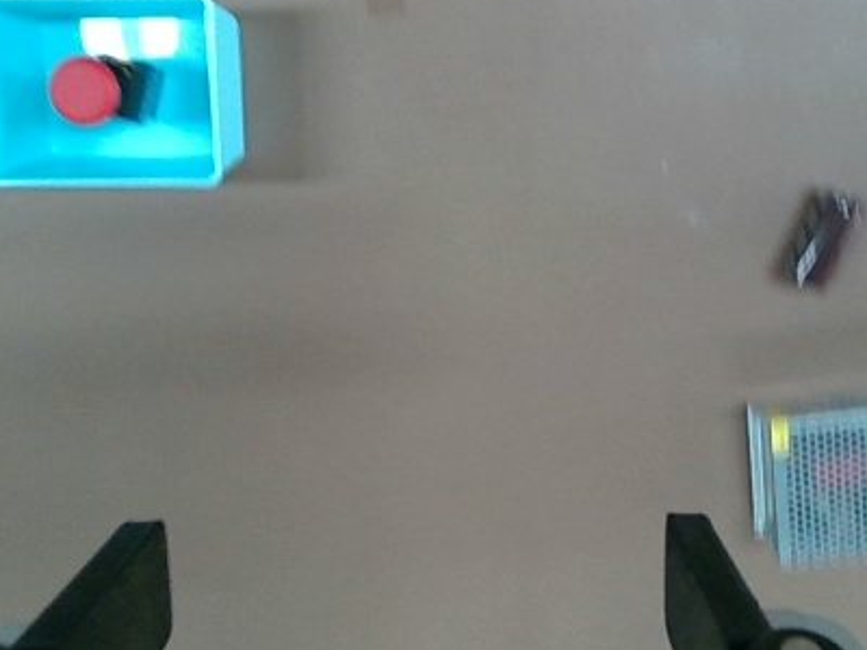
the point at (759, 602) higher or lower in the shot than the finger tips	lower
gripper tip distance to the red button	38.6 centimetres
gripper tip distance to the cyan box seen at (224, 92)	37.8 centimetres
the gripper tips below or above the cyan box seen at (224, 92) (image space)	below
